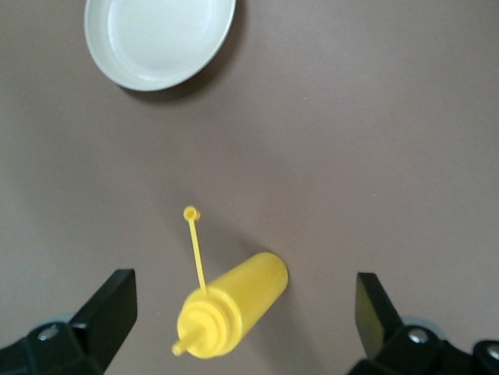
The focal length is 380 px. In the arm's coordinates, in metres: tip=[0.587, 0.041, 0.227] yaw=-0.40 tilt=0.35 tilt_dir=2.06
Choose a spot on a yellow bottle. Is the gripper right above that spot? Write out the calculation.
Yellow bottle: pixel (220, 311)
Going straight down, the gripper lands at: (322, 223)
Gap right in the image ≈ -0.050 m
Gap up in the image ≈ -0.044 m
Image right, in the arm's axes = (cos(yaw), sin(yaw)) = (cos(-0.40), sin(-0.40)) = (0.921, -0.389)
Image up, in the arm's axes = (-sin(yaw), cos(yaw)) = (0.389, 0.921)
Move = gap right × image right + gap up × image up = -0.050 × (0.921, -0.389) + (-0.044) × (0.389, 0.921) = (-0.063, -0.021) m
Target = tip + move = (0.587, 0.041) + (-0.063, -0.021) = (0.524, 0.020) m
Length of the move = √((-0.063)² + (-0.021)²) = 0.066 m
Lined up (within 0.02 m)? 0.066 ≥ 0.02, so no
